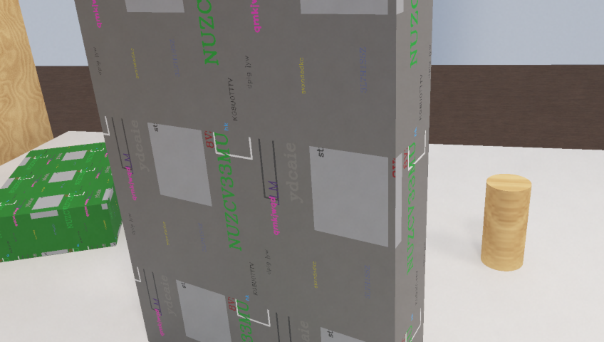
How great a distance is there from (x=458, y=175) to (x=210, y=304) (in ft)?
1.37

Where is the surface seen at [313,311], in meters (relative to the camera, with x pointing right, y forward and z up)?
(0.007, 0.329, -0.084)

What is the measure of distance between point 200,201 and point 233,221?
0.03m

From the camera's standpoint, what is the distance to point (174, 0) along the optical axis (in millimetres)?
294

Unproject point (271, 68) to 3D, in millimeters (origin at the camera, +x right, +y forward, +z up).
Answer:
(-16, 279, 52)

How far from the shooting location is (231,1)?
276mm

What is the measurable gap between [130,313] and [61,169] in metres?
0.26

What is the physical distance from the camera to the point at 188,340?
16.05 inches

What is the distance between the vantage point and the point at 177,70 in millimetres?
312

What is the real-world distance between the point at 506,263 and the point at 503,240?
0.077 ft

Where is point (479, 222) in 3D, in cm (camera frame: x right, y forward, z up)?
(18.8, 58.0, -5.5)

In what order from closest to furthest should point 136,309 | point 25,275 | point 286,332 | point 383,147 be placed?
point 383,147 < point 286,332 < point 136,309 < point 25,275

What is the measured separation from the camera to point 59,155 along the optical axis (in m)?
0.70

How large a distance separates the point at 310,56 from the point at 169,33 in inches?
3.56

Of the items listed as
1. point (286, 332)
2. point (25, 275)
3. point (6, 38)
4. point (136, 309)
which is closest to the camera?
point (286, 332)

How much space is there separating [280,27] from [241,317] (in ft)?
0.65

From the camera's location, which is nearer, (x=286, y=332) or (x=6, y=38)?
(x=286, y=332)

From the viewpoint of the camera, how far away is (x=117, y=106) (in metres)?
0.35

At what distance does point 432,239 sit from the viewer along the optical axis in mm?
555

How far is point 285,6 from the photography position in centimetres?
26.1

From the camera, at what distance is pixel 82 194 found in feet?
1.92

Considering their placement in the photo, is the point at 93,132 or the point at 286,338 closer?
the point at 286,338

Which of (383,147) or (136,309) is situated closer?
(383,147)
